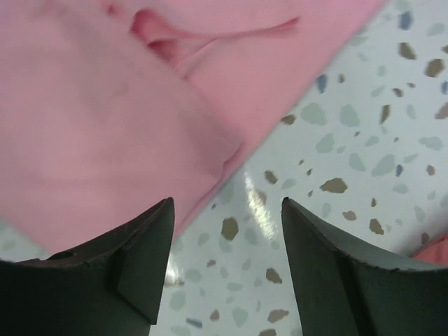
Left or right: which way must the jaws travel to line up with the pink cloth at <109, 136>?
The pink cloth at <109, 136> lies to the gripper's left.
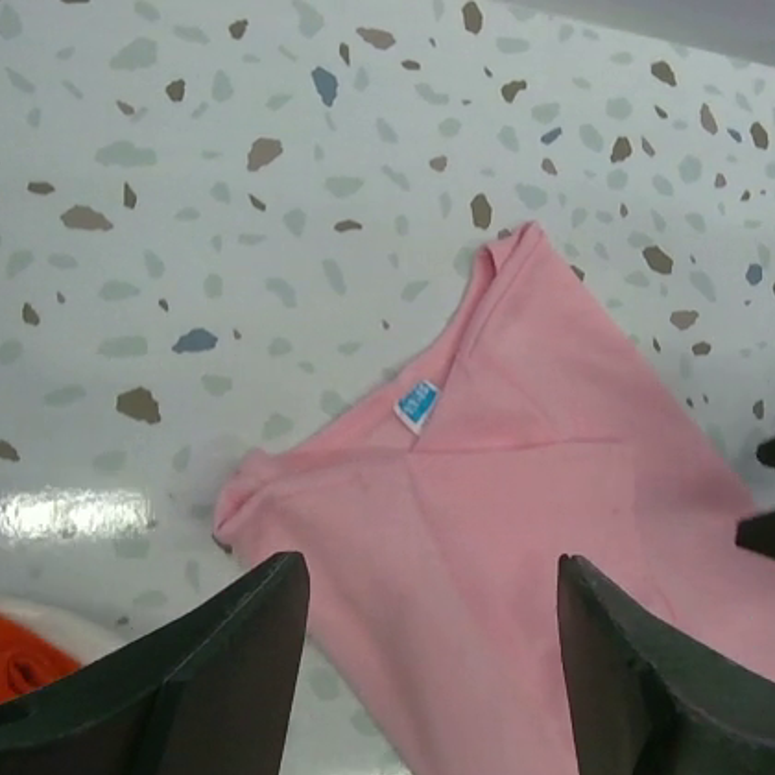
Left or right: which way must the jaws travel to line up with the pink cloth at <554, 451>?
The pink cloth at <554, 451> lies to the gripper's right.
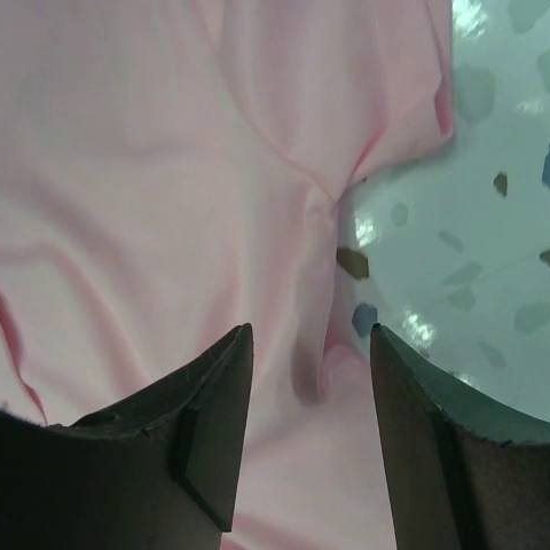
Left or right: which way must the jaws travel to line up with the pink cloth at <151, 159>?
The pink cloth at <151, 159> lies to the gripper's left.
